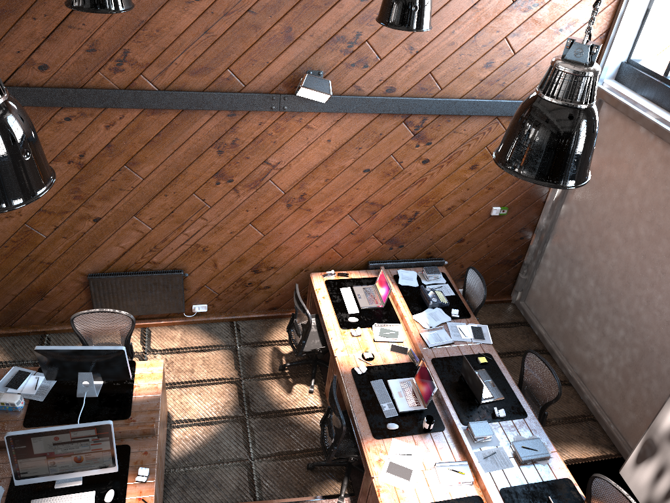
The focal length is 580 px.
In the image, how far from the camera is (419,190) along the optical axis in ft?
22.0

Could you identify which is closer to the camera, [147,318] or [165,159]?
[165,159]

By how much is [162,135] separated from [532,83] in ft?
12.7

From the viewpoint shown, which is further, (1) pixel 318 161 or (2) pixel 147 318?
(2) pixel 147 318

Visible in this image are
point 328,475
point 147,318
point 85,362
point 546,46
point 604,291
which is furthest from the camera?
point 147,318

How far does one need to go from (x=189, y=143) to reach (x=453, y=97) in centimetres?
276

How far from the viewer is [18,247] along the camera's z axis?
19.7 feet

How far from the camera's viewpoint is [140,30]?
5037 millimetres

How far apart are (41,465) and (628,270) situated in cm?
567

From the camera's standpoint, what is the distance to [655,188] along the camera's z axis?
5.65 metres

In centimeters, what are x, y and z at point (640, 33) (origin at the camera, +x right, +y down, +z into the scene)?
(320, -228, 607)

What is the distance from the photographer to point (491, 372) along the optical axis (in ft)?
19.3

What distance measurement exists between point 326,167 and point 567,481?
3763mm

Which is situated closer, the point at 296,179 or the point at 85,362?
the point at 85,362

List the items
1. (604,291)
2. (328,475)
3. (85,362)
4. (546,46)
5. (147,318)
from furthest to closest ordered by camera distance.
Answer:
(147,318) → (604,291) → (546,46) → (328,475) → (85,362)

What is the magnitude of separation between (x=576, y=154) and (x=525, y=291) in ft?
18.7

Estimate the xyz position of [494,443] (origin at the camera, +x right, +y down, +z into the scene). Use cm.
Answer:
(142, 171, 518)

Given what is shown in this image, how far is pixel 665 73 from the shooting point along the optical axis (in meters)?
5.84

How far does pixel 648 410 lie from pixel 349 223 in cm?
367

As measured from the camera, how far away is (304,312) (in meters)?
5.91

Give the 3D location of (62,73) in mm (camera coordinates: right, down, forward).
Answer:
(-2396, -1562, 5101)

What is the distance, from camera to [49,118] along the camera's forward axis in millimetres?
5300

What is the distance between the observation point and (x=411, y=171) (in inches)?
257
